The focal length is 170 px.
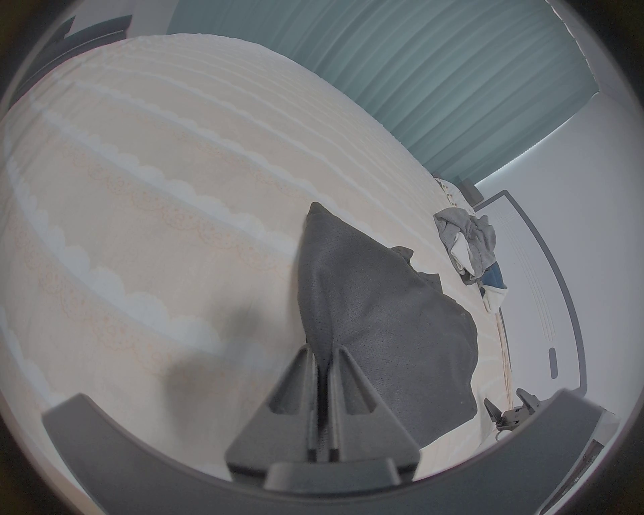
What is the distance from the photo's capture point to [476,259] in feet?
1.165

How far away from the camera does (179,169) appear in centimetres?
10.0

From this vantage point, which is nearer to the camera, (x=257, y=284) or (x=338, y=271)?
(x=257, y=284)

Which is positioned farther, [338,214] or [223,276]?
[338,214]

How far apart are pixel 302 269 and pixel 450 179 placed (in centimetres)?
192.5

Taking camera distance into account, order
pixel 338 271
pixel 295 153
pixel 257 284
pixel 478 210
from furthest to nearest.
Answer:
pixel 478 210, pixel 295 153, pixel 338 271, pixel 257 284

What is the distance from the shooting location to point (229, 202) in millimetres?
115

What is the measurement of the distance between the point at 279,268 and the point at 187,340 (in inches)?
2.76

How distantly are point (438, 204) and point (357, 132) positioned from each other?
1.591ft

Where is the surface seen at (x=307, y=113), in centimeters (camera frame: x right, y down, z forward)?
(-2.6, -28.2, 28.0)

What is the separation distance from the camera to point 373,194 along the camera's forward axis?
0.260 m

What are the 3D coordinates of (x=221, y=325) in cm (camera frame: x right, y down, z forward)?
(-5.3, 3.6, 8.1)

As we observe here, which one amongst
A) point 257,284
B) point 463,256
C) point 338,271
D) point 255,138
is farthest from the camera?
point 463,256

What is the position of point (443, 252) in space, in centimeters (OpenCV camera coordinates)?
(30.2, -1.3, 37.6)

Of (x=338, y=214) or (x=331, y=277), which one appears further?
(x=338, y=214)

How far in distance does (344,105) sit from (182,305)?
2.605ft

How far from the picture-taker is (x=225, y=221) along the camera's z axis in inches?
4.23

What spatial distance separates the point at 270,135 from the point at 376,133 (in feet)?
1.970

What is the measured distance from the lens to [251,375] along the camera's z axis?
3.10 inches

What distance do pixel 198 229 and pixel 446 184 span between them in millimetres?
1454

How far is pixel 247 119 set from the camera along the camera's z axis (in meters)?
0.169

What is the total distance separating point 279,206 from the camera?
14.1 cm

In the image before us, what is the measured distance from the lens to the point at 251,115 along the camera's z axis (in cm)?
17.6
